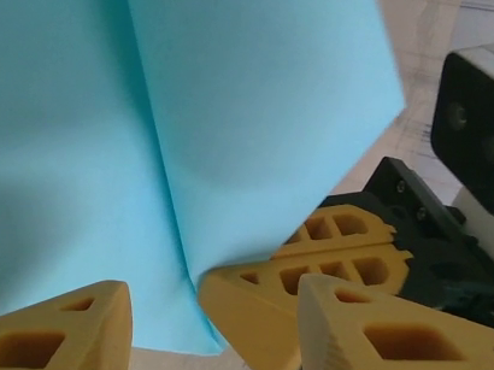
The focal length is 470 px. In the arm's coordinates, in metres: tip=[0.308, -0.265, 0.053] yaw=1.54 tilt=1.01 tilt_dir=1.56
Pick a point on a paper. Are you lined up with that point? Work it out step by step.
Paper: pixel (127, 56)
Where the gripper would land if lowered vertically: (84, 235)
Offset right in the image ≈ 0.018 m
Offset up in the image ≈ 0.040 m
Image right, in the arm's axes = (cos(yaw), sin(yaw)) = (cos(1.54), sin(1.54)) = (0.031, 1.000)
Image up, in the arm's axes = (-sin(yaw), cos(yaw)) = (-1.000, 0.031)
Move = offset right × image right + offset up × image up = 0.018 × (0.031, 1.000) + 0.040 × (-1.000, 0.031) = (-0.039, 0.019) m
New position = tip + move = (0.308, -0.265) + (-0.039, 0.019) = (0.269, -0.246) m
Length of the move = √((-0.039)² + 0.019²) = 0.043 m
Lined up (within 0.02 m)? 0.043 ≥ 0.02, so no
